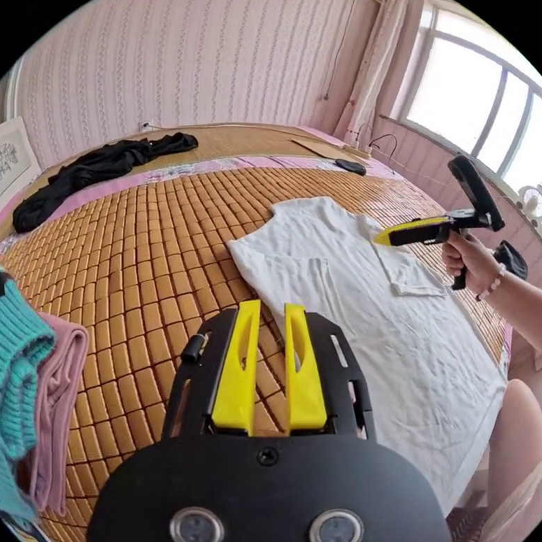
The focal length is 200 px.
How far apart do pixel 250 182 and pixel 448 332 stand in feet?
2.045

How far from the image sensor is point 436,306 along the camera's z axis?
0.334 meters

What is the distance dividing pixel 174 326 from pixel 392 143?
2.318m

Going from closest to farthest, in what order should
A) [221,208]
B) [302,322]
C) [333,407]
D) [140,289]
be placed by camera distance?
[333,407], [302,322], [140,289], [221,208]

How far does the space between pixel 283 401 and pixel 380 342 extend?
0.175 meters

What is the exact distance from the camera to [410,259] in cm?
43.1

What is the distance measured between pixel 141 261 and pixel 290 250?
0.262m

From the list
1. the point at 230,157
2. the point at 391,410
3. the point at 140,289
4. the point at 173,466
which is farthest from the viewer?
the point at 230,157

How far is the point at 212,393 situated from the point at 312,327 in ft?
0.193

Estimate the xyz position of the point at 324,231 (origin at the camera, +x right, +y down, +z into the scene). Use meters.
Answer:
(0.117, -0.087, 0.421)

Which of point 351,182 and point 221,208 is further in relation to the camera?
point 351,182

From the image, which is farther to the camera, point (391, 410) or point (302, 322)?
point (391, 410)

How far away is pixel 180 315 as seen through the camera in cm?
24.1

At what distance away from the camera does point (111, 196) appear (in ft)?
1.444

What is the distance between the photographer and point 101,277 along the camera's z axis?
0.258 metres

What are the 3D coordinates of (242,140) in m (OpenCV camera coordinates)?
(-0.152, -0.704, 0.939)

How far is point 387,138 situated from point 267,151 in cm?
161.1

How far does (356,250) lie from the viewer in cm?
40.2

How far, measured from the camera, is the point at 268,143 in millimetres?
942

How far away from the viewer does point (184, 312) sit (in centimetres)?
24.5

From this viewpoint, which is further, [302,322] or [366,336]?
[366,336]

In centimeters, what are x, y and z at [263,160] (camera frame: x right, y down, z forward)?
(-3.1, -43.5, 71.9)

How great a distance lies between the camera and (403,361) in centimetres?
24.3
